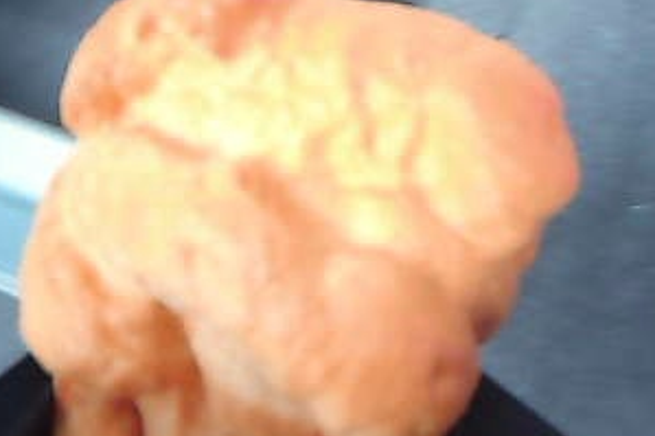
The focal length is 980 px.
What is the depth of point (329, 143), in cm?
9.1
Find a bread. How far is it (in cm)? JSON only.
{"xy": [285, 253], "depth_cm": 8.5}
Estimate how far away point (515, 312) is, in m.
0.261
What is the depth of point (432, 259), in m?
0.088
